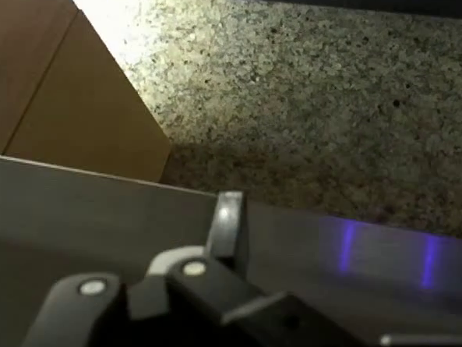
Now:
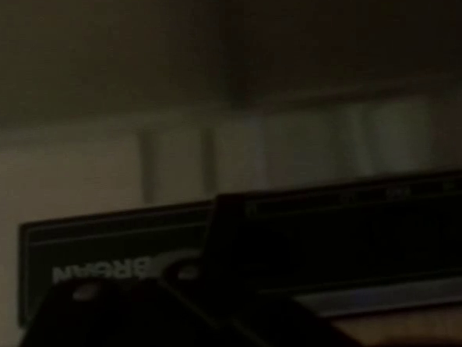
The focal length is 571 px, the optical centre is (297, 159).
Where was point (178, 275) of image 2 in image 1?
on the gripper
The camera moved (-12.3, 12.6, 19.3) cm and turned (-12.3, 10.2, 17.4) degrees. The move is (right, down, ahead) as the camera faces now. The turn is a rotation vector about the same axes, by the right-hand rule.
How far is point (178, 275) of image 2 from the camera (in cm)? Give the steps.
In image 1: it moves with the camera, so can't triangulate
Depth by eye: about 11.2 cm
